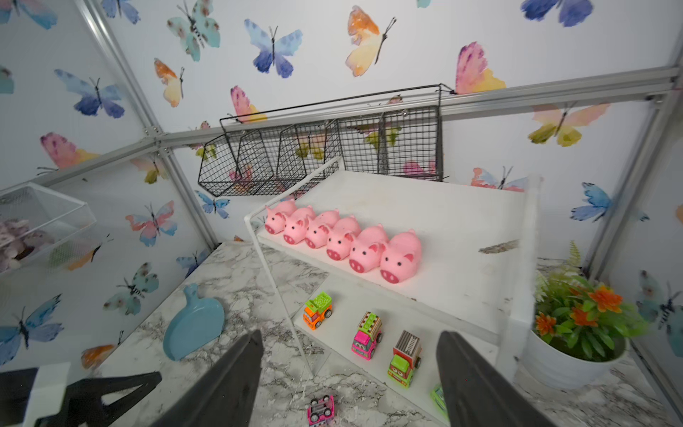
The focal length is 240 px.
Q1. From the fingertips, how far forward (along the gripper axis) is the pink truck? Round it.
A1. 18 cm

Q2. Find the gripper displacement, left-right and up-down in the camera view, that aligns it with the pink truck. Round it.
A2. 4 cm to the left, 41 cm down

